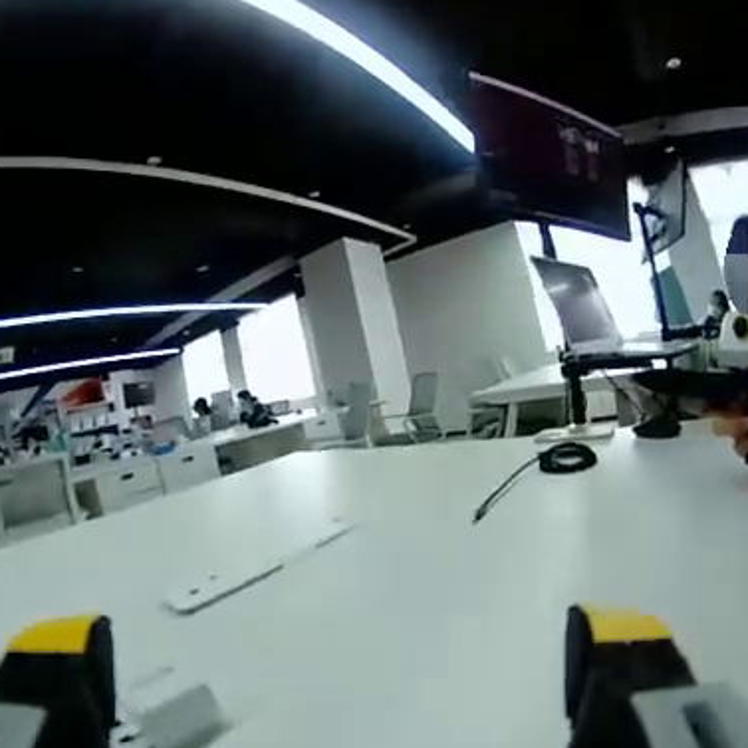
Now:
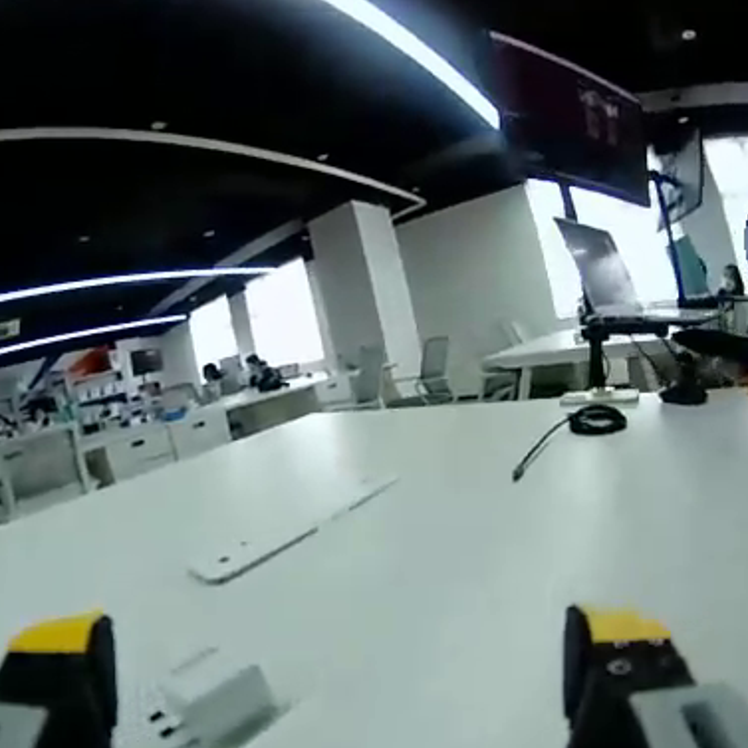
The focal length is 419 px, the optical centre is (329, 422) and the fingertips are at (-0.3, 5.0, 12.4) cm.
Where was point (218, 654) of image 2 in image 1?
[174, 673]
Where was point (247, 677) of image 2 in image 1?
[195, 695]
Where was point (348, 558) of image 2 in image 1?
[313, 593]
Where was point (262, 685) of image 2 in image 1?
[212, 703]
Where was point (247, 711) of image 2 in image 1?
[197, 725]
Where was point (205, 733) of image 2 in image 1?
[160, 742]
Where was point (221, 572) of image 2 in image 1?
[190, 603]
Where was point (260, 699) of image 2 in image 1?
[210, 715]
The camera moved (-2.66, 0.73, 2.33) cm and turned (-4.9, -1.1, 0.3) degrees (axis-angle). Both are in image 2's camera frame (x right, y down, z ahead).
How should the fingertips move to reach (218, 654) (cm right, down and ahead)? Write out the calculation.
Match in image 1: (174, 673)
Lens distortion: too large to triangulate
Depth by eye ~ 18.6 cm
Right of the camera ~ -5.7 cm
Down from the camera ~ 11.9 cm
From the fingertips = (right, down, depth) - fingertips = (-5.7, 11.9, 18.6) - (-0.3, 5.0, 12.4) = (-5.4, 6.9, 6.2) cm
Between the fingers? no
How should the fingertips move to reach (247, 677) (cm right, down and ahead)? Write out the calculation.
Match in image 1: (195, 695)
Lens distortion: too large to triangulate
Depth by eye ~ 17.2 cm
Right of the camera ~ -4.0 cm
Down from the camera ~ 12.3 cm
From the fingertips = (right, down, depth) - fingertips = (-4.0, 12.3, 17.2) - (-0.3, 5.0, 12.4) = (-3.7, 7.3, 4.8) cm
Between the fingers? no
